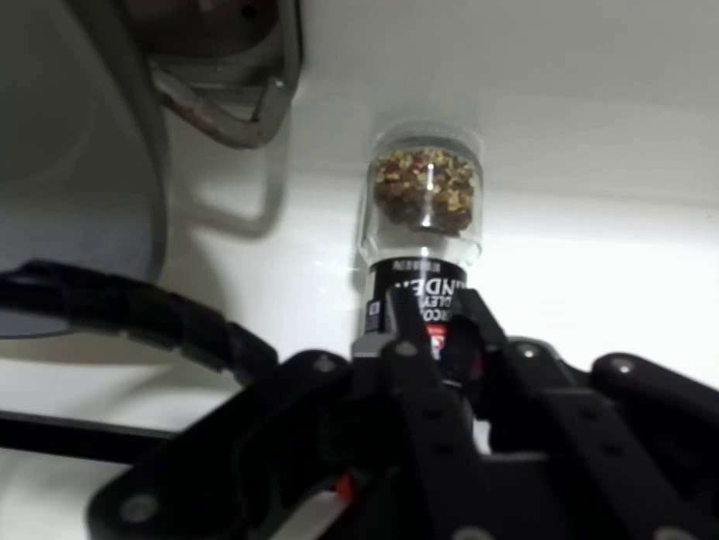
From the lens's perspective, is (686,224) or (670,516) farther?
(686,224)

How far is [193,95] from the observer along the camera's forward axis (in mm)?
156

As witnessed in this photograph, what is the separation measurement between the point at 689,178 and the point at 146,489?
216mm

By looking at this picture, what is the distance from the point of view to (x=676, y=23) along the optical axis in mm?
172

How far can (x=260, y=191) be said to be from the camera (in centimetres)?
22.7

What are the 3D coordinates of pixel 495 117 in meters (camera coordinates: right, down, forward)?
(0.048, -0.054, 0.205)

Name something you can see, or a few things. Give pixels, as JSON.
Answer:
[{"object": "glass spice bottle", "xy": [422, 226]}]

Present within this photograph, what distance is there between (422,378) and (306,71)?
0.123 metres

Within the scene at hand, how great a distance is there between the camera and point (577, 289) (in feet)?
0.783

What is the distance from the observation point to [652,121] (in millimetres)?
201

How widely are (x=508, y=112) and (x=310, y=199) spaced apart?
81 mm

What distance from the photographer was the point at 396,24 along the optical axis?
180mm

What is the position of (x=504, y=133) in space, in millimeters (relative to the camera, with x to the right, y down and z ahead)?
(52, -49, 210)

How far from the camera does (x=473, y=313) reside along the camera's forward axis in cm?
15.9

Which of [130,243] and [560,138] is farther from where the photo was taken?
[560,138]

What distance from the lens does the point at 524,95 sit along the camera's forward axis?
0.197 m

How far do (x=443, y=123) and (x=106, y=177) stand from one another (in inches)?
4.70
